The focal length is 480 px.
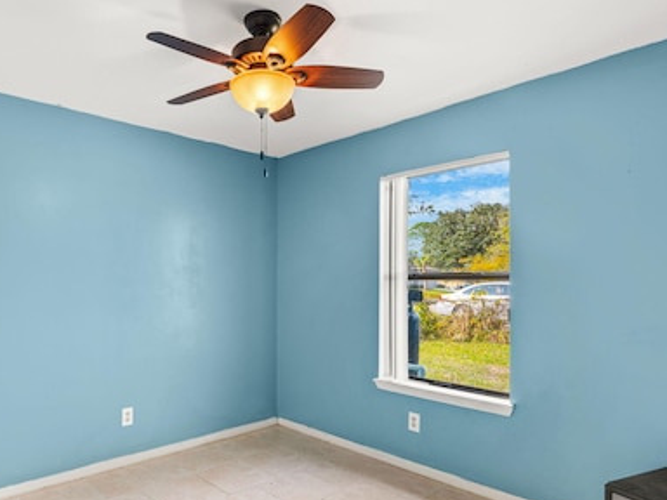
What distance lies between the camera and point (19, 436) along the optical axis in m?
2.55

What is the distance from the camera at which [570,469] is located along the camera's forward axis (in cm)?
269

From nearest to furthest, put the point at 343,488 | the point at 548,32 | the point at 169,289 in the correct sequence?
the point at 548,32
the point at 343,488
the point at 169,289

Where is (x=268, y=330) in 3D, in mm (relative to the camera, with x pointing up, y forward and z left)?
(-728, 4191, 602)

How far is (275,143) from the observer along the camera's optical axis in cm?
391

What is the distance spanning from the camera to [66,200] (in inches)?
114

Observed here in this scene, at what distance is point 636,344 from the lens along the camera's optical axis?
256cm

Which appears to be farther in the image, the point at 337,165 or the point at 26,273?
the point at 337,165

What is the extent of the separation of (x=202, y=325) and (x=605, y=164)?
277 cm

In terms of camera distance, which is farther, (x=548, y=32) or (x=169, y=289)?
(x=169, y=289)

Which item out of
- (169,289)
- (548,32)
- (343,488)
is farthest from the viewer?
(169,289)

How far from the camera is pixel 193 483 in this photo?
2856 millimetres

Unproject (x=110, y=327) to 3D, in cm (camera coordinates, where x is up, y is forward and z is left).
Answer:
(-53, 306, 155)

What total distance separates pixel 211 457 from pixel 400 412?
140 cm

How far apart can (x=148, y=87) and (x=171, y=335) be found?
176 cm

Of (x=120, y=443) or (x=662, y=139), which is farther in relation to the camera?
(x=120, y=443)

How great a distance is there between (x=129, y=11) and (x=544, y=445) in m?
3.00

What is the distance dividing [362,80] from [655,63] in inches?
57.3

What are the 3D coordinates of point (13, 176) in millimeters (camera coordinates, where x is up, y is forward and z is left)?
(452, 2638, 1941)

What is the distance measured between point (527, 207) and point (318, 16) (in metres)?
1.79

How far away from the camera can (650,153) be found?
2.58 metres

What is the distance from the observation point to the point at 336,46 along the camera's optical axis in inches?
94.5

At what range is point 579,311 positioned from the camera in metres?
2.73
